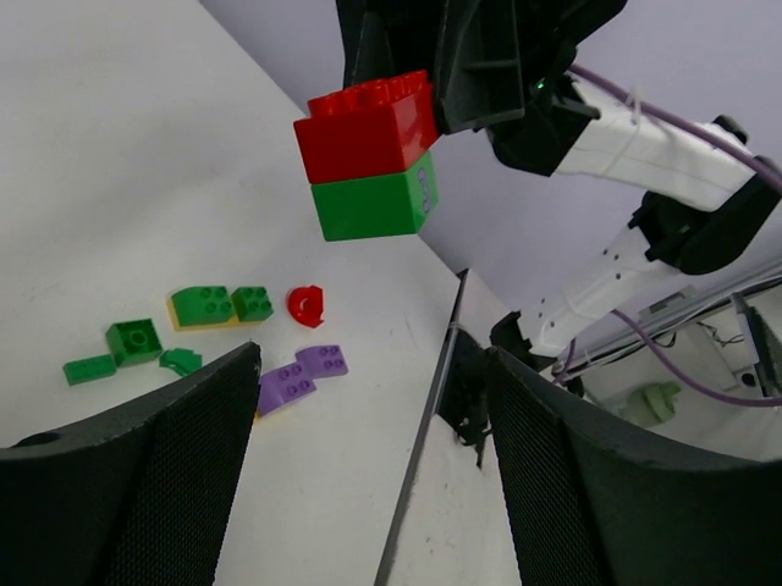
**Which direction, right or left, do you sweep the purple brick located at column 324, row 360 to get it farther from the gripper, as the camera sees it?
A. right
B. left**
B. left

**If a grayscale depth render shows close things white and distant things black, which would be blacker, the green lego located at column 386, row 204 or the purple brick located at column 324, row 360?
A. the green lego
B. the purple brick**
B. the purple brick

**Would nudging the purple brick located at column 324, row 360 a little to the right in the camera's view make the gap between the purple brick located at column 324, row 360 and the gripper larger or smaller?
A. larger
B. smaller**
B. smaller

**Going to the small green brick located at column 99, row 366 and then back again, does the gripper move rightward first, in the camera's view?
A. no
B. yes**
A. no

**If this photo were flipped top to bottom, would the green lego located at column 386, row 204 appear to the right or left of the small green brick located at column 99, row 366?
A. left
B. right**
B. right

